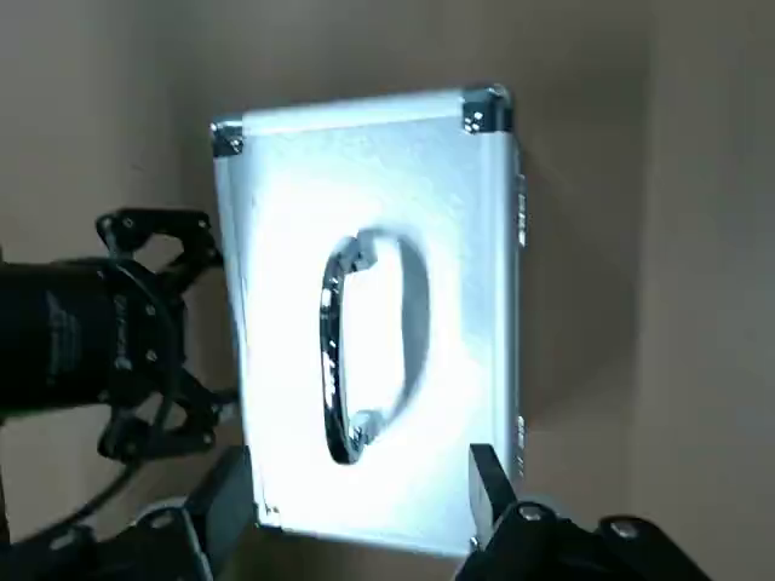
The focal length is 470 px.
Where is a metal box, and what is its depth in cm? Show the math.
Location: (369, 211)
Edges: (359, 99), (407, 548)
Apparent size = sqrt((407 - 359)^2 + (548 - 99)^2) = 452 px
Actual size: about 24.0 cm
Depth = focal length * actual size / apparent size = 470 * 24.0 / 452 = 25.0 cm
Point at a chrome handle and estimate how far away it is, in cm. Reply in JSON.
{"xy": [348, 435], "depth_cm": 21.4}
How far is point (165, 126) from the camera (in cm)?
42.8
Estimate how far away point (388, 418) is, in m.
0.250
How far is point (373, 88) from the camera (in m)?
0.372
